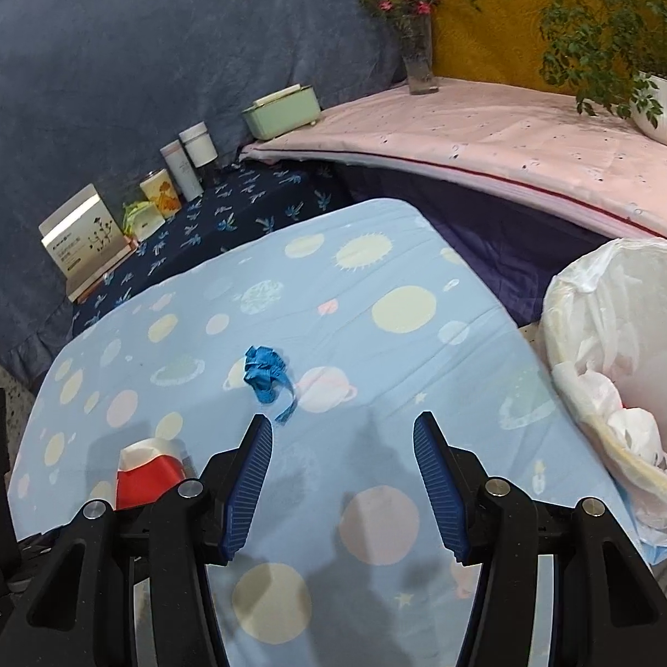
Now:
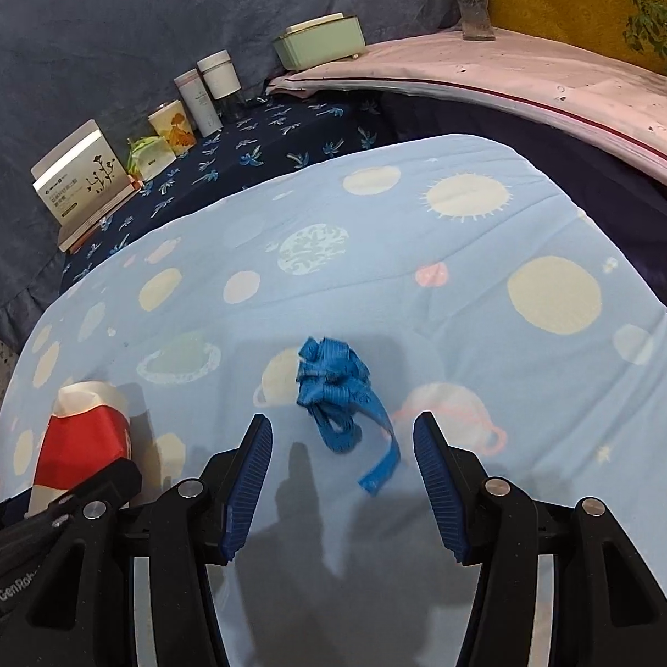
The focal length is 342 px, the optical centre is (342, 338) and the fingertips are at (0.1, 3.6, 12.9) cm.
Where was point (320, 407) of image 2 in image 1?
[255, 380]
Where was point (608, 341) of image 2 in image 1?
[435, 333]
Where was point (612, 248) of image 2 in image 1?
[462, 271]
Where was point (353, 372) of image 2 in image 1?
[274, 363]
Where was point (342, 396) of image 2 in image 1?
[267, 374]
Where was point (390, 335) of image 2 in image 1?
[298, 344]
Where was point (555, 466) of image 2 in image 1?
[385, 405]
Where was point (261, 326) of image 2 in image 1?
[229, 345]
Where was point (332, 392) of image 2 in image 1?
[262, 372]
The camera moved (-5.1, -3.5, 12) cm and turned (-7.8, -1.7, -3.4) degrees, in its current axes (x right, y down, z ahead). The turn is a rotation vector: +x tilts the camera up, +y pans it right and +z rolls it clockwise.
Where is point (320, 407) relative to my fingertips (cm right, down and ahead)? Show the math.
In image 1: (255, 380)
Lens distortion: small
Corrected for the turn = (255, 380) rotated by (7.8, 1.7, 3.4) degrees = (265, 328)
Disparity in y = 328 − 407 = -79 px
Pixels from centre = 328 − 338 = -10 px
Depth = (focal length × move down − pixels from centre × move ahead) / disparity = (342 × (-3.5) − (-10) × 12) / (-79) = (-1197 − (-120)) / (-79) = -1077 / (-79) = 13.6 cm
Right of the camera = (x − centre x) × depth / focal length = (320 − 342) × 13.6 / 342 = -0.9 cm
Down from the camera = (y − centre y) × depth / focal length = (407 − 338) × 13.6 / 342 = 2.7 cm
From the fingertips = (right, down, depth) − fingertips = (-0.9, 2.7, 13.6) − (0.1, 3.6, 12.9) = (-1.0, -0.9, 0.7) cm
Between the fingers? maybe
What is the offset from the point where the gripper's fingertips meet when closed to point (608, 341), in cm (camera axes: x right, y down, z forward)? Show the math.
In image 1: (435, 333)
Lens distortion: too large to triangulate
Depth by eye ≈ 13.0 cm
Right of the camera ≈ 13.1 cm
Down from the camera ≈ 0.1 cm
From the fingertips = (right, down, depth) − fingertips = (13.1, 0.1, 13.0) − (0.1, 3.6, 12.9) = (13.0, -3.5, 0.1) cm
Between the fingers? no
